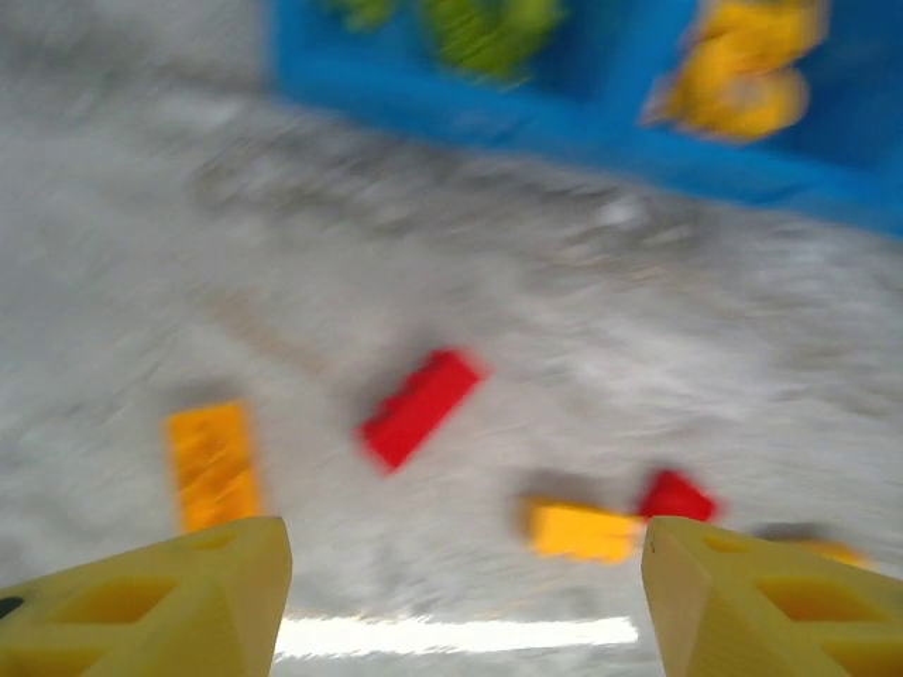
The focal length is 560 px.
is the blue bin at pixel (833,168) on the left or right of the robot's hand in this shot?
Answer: right
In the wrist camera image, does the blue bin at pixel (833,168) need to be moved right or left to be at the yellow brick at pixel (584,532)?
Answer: left
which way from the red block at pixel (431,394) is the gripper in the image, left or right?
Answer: right
